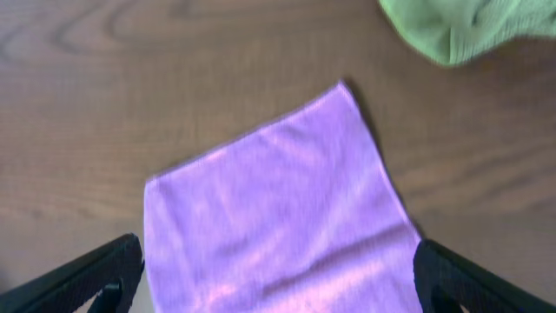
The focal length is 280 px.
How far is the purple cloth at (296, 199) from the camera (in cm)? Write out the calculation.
Actual span ≈ 27.8 cm
Endpoints: (145, 204), (396, 196)
Span in the image = √((396 − 145)² + (204 − 196)²) = 251 px
Distance from the camera = focal length × actual span ÷ span in the image = 280 × 27.8 ÷ 251 = 31.0 cm
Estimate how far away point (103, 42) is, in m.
0.366
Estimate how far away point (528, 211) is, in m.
0.234
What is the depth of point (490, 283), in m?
0.064
